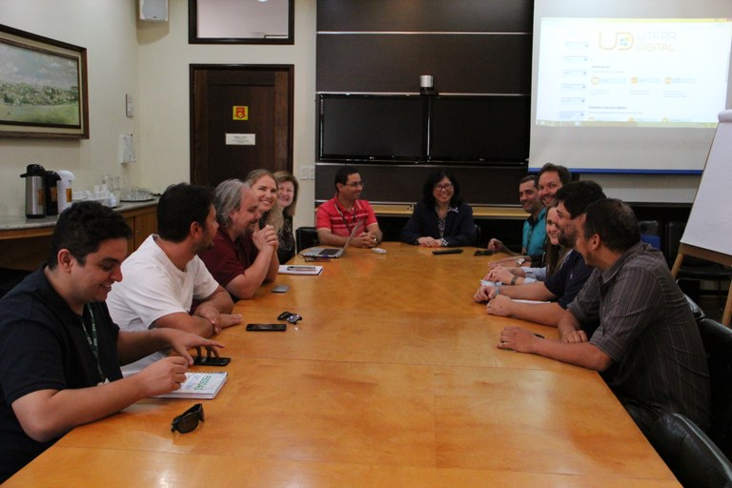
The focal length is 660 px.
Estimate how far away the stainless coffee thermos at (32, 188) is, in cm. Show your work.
Edge pixels: (32, 163), (34, 218)
Actual span across the view ≈ 36.7 cm
Span in pixels = sqrt((34 - 32)^2 + (218 - 163)^2) = 55 px
Distance = focal length * actual span / span in pixels = 660 * 36.7 / 55 = 440.4 cm
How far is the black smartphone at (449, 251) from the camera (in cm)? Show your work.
Edge pixels: (431, 252), (463, 250)
Actual span across the view ≈ 22.3 cm
Span in pixels = sqrt((463 - 431)^2 + (252 - 250)^2) = 32 px
Distance = focal length * actual span / span in pixels = 660 * 22.3 / 32 = 459.9 cm
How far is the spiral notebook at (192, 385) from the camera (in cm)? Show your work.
Edge pixels: (156, 397), (227, 373)
Actual span across the view ≈ 19.4 cm
Span in pixels = sqrt((227 - 156)^2 + (397 - 373)^2) = 75 px
Distance = focal length * actual span / span in pixels = 660 * 19.4 / 75 = 170.7 cm
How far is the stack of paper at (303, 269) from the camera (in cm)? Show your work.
Edge pixels: (278, 269), (322, 270)
Actual span across the view ≈ 24.2 cm
Span in pixels = sqrt((322 - 278)^2 + (270 - 269)^2) = 44 px
Distance = focal length * actual span / span in pixels = 660 * 24.2 / 44 = 363.0 cm
